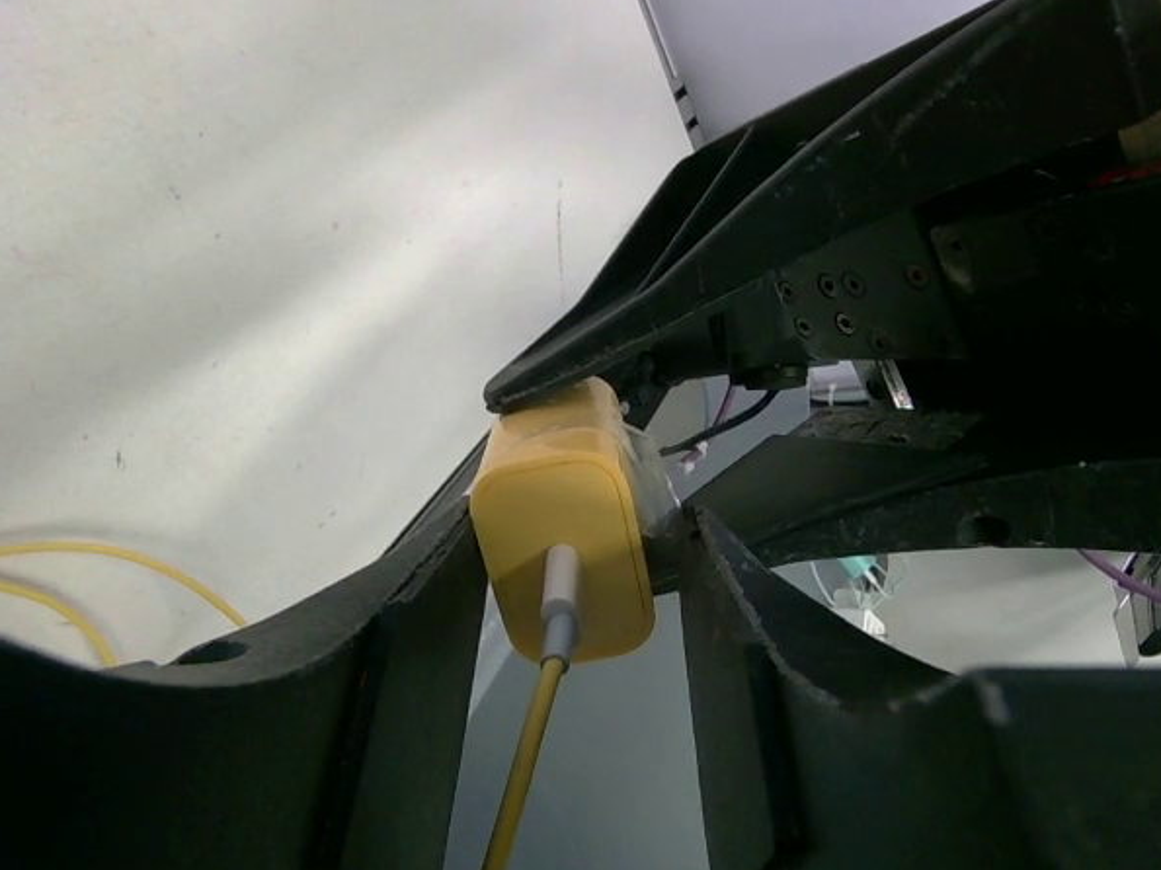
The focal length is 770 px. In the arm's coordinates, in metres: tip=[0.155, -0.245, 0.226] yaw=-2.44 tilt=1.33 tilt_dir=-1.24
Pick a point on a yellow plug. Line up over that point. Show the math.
Yellow plug: at (551, 488)
Where the gripper would land: (98, 554)
Error right in the picture ≈ -0.022 m (measured parallel to the ground, though from here the point appears right of the landing spot)
Error up in the picture ≈ 0.002 m
Picture right, in the arm's axes = (cos(yaw), sin(yaw)) = (cos(-2.44), sin(-2.44)) = (-0.764, -0.645)
Picture up, in the arm's axes = (-sin(yaw), cos(yaw)) = (0.645, -0.764)
Move = error right · picture right + error up · picture up = -0.022 · (-0.764, -0.645) + 0.002 · (0.645, -0.764) = (0.018, 0.013) m
Target = tip + move = (0.155, -0.245) + (0.018, 0.013) = (0.173, -0.232) m
Distance to move = √(0.018² + 0.013²) = 0.022 m
Lined up to begin with (within 0.02 m)? 0.022 ≥ 0.02, so no
